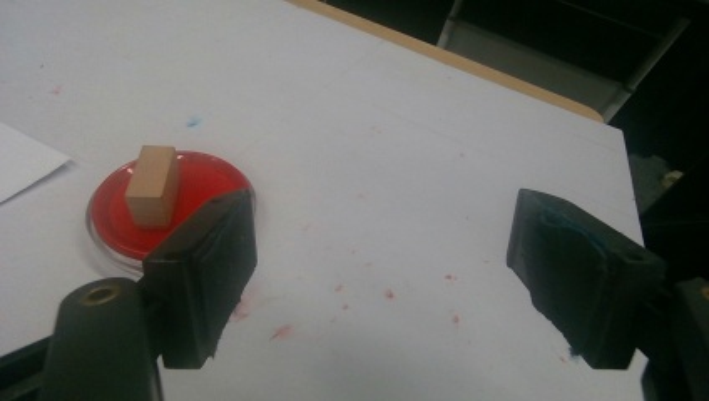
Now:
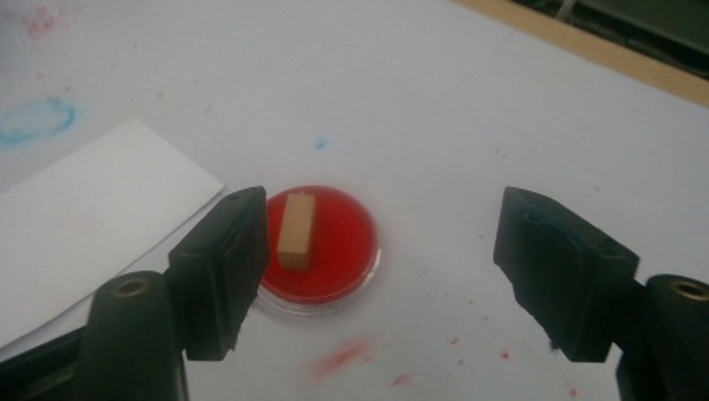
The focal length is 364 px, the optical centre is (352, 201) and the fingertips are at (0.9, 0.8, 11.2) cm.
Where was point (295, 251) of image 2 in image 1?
[146, 196]
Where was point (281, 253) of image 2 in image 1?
[130, 199]
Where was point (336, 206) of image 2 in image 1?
[210, 169]
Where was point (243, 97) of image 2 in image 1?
[102, 81]
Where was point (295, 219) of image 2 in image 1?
[150, 165]
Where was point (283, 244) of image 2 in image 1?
[133, 190]
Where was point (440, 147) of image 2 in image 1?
[318, 125]
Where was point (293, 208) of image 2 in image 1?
[148, 155]
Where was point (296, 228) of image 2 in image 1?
[151, 174]
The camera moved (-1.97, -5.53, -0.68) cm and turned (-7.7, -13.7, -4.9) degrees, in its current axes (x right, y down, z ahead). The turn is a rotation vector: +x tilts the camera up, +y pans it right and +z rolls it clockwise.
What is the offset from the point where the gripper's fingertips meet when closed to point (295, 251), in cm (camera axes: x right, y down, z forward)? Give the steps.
Match in image 1: (146, 196)
Lens distortion: small
Corrected for the turn = (146, 196) rotated by (7.7, 13.7, 4.9) degrees = (250, 137)
Parallax in y = 137 - 251 = -114 px
Pixels from centre = 137 - 201 = -64 px
Depth = (focal length * move down - pixels from centre * move ahead) / parallax = (364 * (-5.53) - (-64) * (-0.68)) / (-114) = (-2012.92 - 43.52) / (-114) = -2056.44 / (-114) = 18.0 cm
Right of the camera = (x - centre x) * depth / focal length = (295 - 352) * 18.0 / 364 = -2.8 cm
Down from the camera = (y - centre y) * depth / focal length = (251 - 201) * 18.0 / 364 = 2.5 cm
From the fingertips = (right, down, depth) - fingertips = (-2.8, 2.5, 18.0) - (0.9, 0.8, 11.2) = (-3.7, 1.7, 6.8) cm
Would closing now pinch that exact spot? no
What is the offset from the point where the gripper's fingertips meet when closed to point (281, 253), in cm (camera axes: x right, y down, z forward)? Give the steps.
Match in image 1: (130, 199)
Lens distortion: small
Corrected for the turn = (130, 199) rotated by (7.7, 13.7, 4.9) degrees = (237, 139)
Parallax in y = 139 - 253 = -114 px
Pixels from centre = 139 - 201 = -62 px
Depth = (focal length * move down - pixels from centre * move ahead) / parallax = (364 * (-5.53) - (-62) * (-0.68)) / (-114) = (-2012.92 - 42.16) / (-114) = -2055.08 / (-114) = 18.0 cm
Right of the camera = (x - centre x) * depth / focal length = (281 - 352) * 18.0 / 364 = -3.5 cm
Down from the camera = (y - centre y) * depth / focal length = (253 - 201) * 18.0 / 364 = 2.6 cm
From the fingertips = (right, down, depth) - fingertips = (-3.5, 2.6, 18.0) - (0.9, 0.8, 11.2) = (-4.4, 1.8, 6.8) cm
Would closing now pinch that exact spot? no
